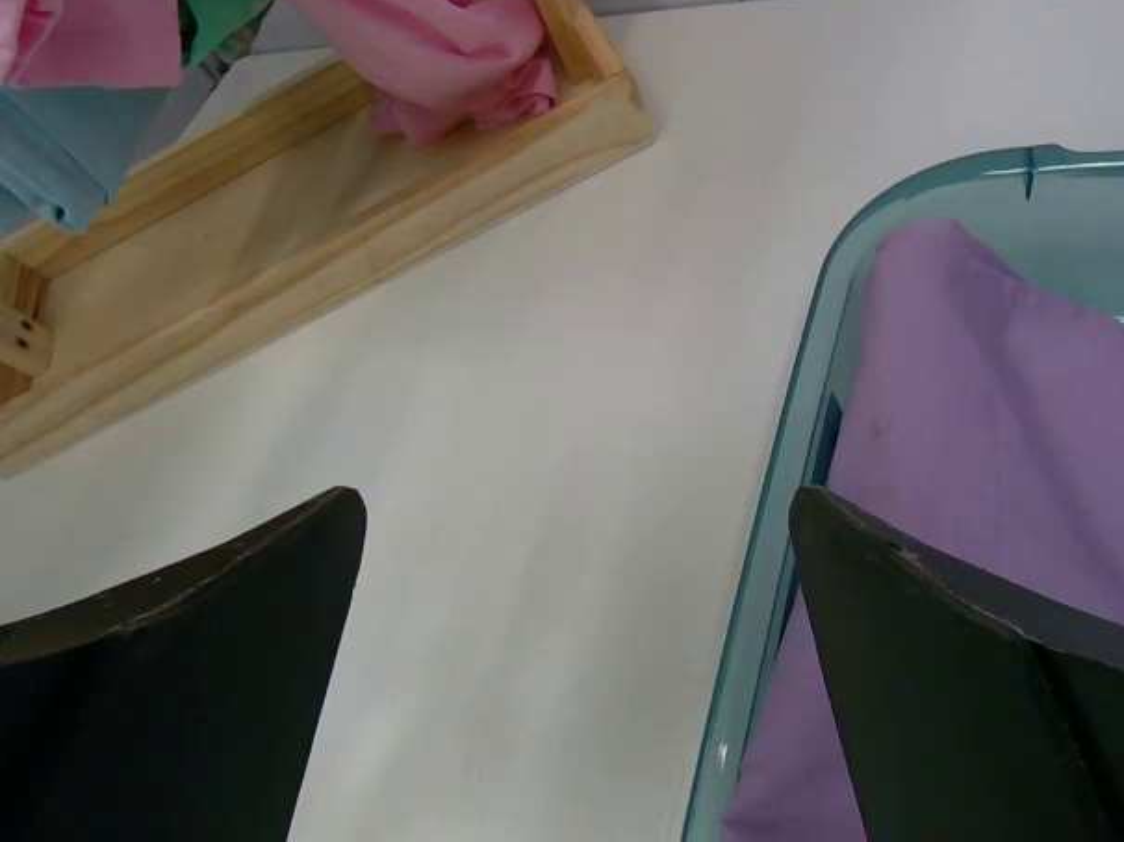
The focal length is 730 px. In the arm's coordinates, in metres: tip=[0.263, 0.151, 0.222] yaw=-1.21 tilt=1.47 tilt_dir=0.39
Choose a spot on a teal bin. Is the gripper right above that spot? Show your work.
Teal bin: at (1089, 225)
Spot straight below the gripper: (740, 704)
Gap right in the picture ≈ 0.177 m
Gap up in the picture ≈ 0.162 m
Picture right, in the arm's axes = (cos(yaw), sin(yaw)) = (cos(-1.21), sin(-1.21)) = (0.353, -0.936)
Picture up, in the arm's axes = (-sin(yaw), cos(yaw)) = (0.936, 0.353)
Move = gap right × picture right + gap up × picture up = 0.177 × (0.353, -0.936) + 0.162 × (0.936, 0.353) = (0.214, -0.108) m
Target = tip + move = (0.263, 0.151) + (0.214, -0.108) = (0.477, 0.043) m
Distance to move = √(0.214² + (-0.108)²) = 0.240 m
Lined up (within 0.02 m)? 0.240 ≥ 0.02, so no
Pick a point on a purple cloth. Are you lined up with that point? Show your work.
Purple cloth: at (1015, 433)
Spot straight below the gripper: (740, 704)
Gap right in the picture ≈ 0.115 m
Gap up in the picture ≈ 0.062 m
Picture right, in the arm's axes = (cos(yaw), sin(yaw)) = (cos(-1.21), sin(-1.21)) = (0.353, -0.936)
Picture up, in the arm's axes = (-sin(yaw), cos(yaw)) = (0.936, 0.353)
Move = gap right × picture right + gap up × picture up = 0.115 × (0.353, -0.936) + 0.062 × (0.936, 0.353) = (0.099, -0.086) m
Target = tip + move = (0.263, 0.151) + (0.099, -0.086) = (0.362, 0.065) m
Distance to move = √(0.099² + (-0.086)²) = 0.131 m
Lined up (within 0.02 m)? 0.131 ≥ 0.02, so no
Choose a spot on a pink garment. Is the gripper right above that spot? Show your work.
Pink garment: at (447, 54)
Spot straight below the gripper: (740, 704)
Gap right in the picture ≈ -0.113 m
Gap up in the picture ≈ 0.350 m
Picture right, in the arm's axes = (cos(yaw), sin(yaw)) = (cos(-1.21), sin(-1.21)) = (0.353, -0.936)
Picture up, in the arm's axes = (-sin(yaw), cos(yaw)) = (0.936, 0.353)
Move = gap right × picture right + gap up × picture up = -0.113 × (0.353, -0.936) + 0.350 × (0.936, 0.353) = (0.288, 0.229) m
Target = tip + move = (0.263, 0.151) + (0.288, 0.229) = (0.551, 0.380) m
Distance to move = √(0.288² + 0.229²) = 0.368 m
Lined up (within 0.02 m)? 0.368 ≥ 0.02, so no
